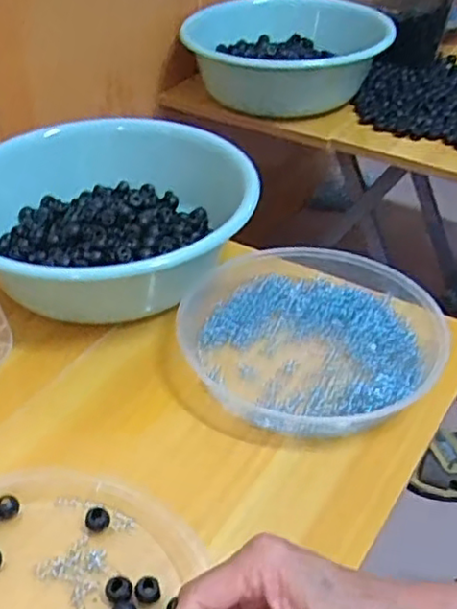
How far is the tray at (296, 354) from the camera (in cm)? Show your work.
Edges: (177, 341), (450, 341)
True span ≈ 24.9 cm
Span in pixels = 450 - 177 = 273 px
Focal length ≈ 650 px
Depth = focal length * true span / span in pixels = 650 * 24.9 / 273 = 59.3 cm
